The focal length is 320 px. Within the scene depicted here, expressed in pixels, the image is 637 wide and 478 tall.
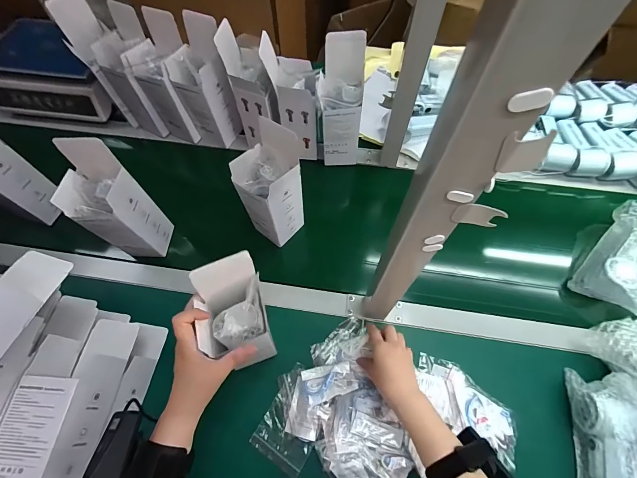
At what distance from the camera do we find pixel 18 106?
2.465 ft

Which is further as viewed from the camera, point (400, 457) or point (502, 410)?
point (502, 410)

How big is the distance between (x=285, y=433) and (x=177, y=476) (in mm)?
181

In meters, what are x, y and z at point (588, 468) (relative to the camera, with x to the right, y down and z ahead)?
(0.377, 0.320, 0.441)

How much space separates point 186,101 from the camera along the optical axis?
2.142 feet

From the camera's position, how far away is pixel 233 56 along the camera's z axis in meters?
0.58

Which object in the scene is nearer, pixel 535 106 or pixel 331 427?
pixel 535 106

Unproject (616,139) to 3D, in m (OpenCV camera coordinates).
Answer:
(0.643, -0.214, 0.682)

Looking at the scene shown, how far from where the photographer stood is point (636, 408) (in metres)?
0.43

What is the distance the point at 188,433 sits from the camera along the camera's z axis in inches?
13.68

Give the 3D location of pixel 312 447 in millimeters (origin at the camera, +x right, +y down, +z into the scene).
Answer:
(-8, 301, 456)

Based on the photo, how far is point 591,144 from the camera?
0.67m

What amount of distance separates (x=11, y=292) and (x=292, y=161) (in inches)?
14.23

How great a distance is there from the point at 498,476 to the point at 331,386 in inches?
9.02

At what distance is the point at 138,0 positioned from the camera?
2.632 ft

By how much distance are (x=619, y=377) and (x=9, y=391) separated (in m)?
0.82

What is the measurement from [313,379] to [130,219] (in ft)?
1.28

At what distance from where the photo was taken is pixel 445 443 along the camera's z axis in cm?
36.8

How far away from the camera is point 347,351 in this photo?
52.2 cm

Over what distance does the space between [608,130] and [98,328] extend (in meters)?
1.07

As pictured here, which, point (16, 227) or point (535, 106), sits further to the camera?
point (16, 227)

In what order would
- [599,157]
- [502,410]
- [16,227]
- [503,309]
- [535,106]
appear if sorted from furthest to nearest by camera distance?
[16,227] → [599,157] → [503,309] → [502,410] → [535,106]

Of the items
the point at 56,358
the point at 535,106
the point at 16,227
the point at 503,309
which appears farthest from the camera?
the point at 16,227
